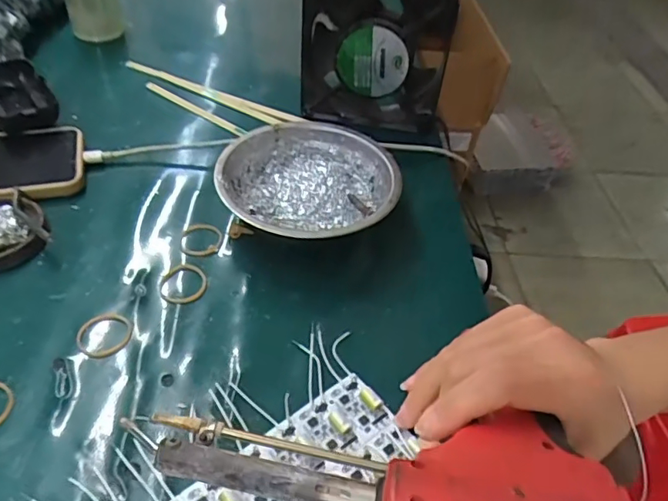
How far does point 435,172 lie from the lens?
45.8cm

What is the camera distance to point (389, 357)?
31.6 cm

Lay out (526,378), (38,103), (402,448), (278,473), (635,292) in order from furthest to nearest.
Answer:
(635,292)
(38,103)
(402,448)
(526,378)
(278,473)

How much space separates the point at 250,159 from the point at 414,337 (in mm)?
183

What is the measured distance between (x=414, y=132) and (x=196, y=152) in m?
0.194

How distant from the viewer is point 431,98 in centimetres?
47.1

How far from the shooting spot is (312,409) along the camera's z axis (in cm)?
29.0

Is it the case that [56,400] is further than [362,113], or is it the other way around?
[362,113]

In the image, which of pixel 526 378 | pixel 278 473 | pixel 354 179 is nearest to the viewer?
pixel 278 473

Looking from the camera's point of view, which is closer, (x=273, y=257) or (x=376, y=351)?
(x=376, y=351)

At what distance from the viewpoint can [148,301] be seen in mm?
337

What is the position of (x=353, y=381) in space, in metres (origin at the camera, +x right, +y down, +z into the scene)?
(0.011, 0.074, 0.305)

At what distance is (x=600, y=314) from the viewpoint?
139.0 centimetres

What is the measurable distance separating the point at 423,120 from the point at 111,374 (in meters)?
0.329

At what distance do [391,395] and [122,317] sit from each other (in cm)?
16.8

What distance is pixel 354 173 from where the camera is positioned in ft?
1.364

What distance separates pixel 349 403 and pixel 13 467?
0.568ft

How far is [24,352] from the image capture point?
303 millimetres

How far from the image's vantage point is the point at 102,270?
352 mm

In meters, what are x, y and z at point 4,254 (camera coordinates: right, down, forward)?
(-0.221, 0.003, 0.347)

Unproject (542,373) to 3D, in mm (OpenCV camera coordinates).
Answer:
(88, 52, 231)

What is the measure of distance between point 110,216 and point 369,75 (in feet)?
0.787

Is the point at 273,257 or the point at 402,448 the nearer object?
the point at 402,448
